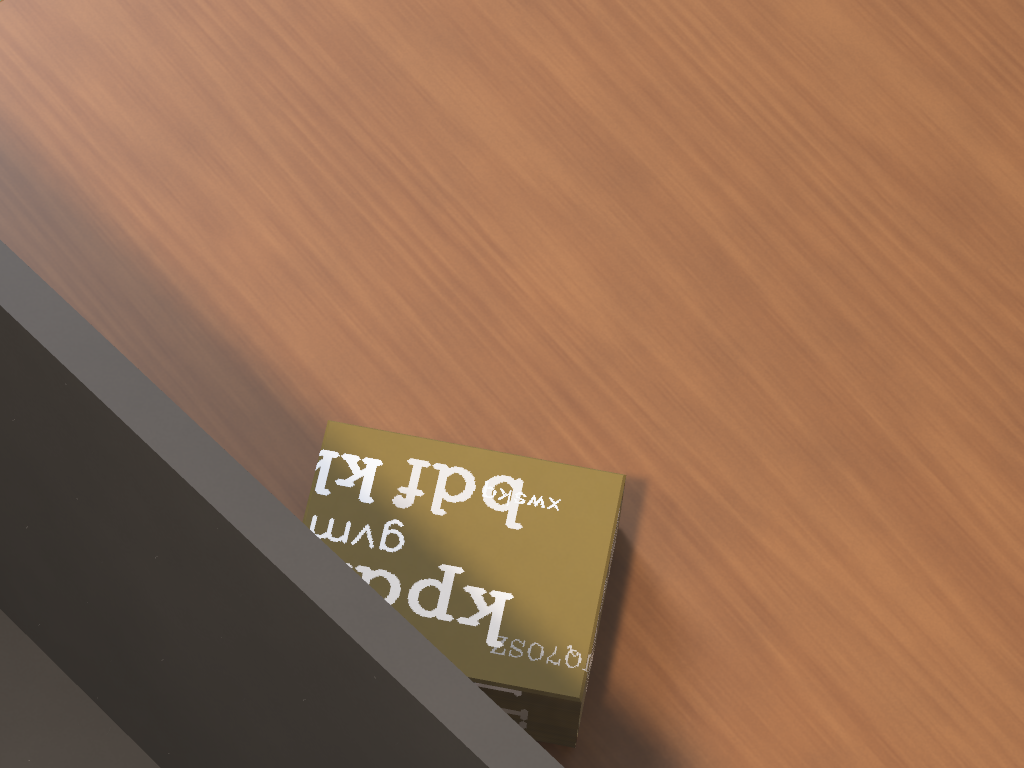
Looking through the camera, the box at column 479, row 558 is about 97.9 centimetres away.
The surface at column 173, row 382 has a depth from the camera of 103.6 centimetres.
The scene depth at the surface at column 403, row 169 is 107.9 centimetres.
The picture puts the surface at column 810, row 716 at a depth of 99.0 centimetres.
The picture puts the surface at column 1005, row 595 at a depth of 101.3 centimetres.
